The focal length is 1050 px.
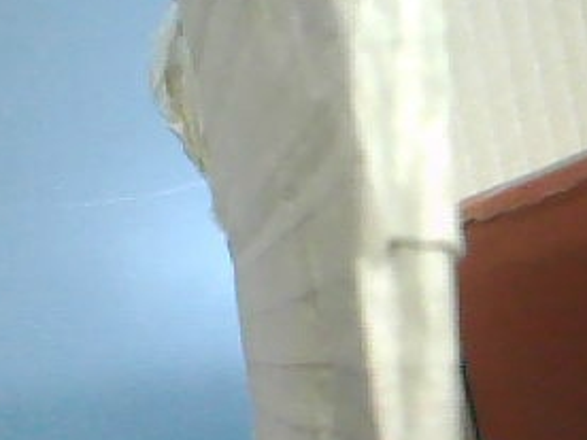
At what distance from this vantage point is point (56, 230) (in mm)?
1090

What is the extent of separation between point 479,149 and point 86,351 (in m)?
0.850

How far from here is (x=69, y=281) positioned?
108.1 centimetres

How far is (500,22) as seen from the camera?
0.934 ft

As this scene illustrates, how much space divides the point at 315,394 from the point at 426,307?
1.75 inches

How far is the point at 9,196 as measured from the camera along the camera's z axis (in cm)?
109.8

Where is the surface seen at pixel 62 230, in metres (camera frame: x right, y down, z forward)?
(-0.232, 0.011, 1.089)

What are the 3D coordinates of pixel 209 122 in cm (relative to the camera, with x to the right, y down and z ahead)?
(-1.6, -1.9, 20.5)

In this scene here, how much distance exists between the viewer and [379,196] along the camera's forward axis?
0.094m

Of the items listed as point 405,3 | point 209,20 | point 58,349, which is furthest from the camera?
point 58,349

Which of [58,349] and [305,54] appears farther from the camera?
[58,349]

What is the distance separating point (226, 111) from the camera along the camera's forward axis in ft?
0.589

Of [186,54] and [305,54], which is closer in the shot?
[305,54]

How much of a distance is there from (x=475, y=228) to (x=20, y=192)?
0.912m

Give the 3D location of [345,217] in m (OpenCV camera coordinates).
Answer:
(0.005, 0.000, 0.101)

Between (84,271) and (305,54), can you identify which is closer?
(305,54)

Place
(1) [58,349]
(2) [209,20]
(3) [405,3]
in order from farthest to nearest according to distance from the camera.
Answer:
(1) [58,349] > (2) [209,20] > (3) [405,3]

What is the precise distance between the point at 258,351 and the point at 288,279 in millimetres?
60

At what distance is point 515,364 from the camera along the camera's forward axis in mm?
254

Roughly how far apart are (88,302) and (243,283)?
2.930ft

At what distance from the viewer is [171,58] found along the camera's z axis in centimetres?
24.6

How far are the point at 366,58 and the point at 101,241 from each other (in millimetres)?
1014

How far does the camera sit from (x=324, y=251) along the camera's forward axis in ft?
0.374
